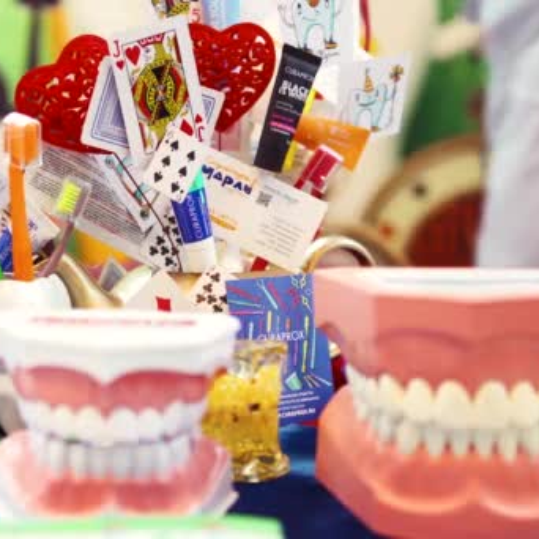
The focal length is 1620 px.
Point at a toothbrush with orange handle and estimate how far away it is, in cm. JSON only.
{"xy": [19, 166], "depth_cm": 99.9}
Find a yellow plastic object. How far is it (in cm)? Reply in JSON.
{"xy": [249, 412], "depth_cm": 94.8}
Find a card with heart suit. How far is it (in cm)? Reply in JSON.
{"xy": [158, 84], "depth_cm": 105.6}
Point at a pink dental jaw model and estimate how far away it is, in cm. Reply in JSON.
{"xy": [112, 415], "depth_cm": 83.2}
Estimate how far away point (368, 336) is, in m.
0.861
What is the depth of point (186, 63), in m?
1.055
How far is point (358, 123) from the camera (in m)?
1.135
